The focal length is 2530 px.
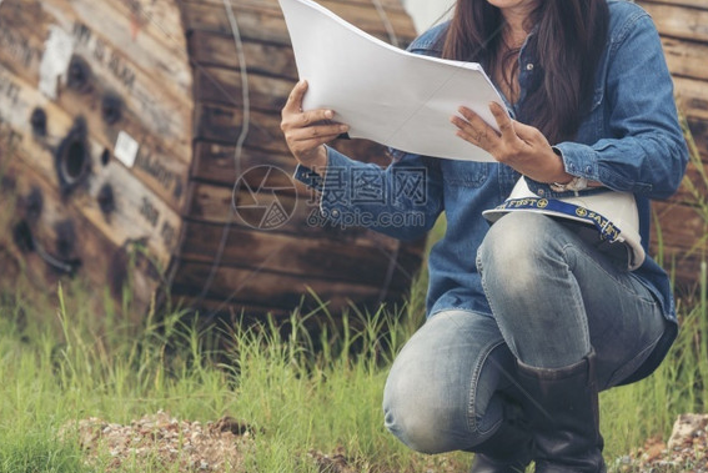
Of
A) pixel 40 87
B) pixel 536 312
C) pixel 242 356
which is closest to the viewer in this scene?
pixel 536 312

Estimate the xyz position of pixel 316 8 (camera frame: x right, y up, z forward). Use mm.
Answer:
(-65, 396, 4376)

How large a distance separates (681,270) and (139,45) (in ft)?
6.02

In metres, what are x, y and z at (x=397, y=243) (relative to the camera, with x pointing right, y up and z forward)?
(0.13, -0.02, 7.53)

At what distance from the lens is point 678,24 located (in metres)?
7.48

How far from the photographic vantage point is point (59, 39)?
28.3ft

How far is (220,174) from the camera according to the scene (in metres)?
7.20

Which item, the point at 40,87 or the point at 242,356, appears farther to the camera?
the point at 40,87

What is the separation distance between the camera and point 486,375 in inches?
192

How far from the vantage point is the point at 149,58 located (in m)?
7.69

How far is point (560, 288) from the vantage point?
456 cm

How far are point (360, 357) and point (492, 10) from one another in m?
1.63

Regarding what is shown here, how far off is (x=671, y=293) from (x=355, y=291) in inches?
98.3

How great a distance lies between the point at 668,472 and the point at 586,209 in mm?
1165

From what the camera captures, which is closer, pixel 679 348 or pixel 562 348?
pixel 562 348

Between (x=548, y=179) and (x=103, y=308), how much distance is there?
11.5 ft

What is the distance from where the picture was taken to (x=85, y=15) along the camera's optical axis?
8419mm

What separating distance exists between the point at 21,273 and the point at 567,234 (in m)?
4.18

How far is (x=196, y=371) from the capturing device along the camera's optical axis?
22.4ft

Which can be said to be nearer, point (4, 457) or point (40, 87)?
point (4, 457)

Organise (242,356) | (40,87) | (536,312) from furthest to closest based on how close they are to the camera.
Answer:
(40,87)
(242,356)
(536,312)

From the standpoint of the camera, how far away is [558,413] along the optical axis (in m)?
4.73

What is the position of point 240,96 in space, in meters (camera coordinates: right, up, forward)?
(-0.33, 0.40, 7.28)
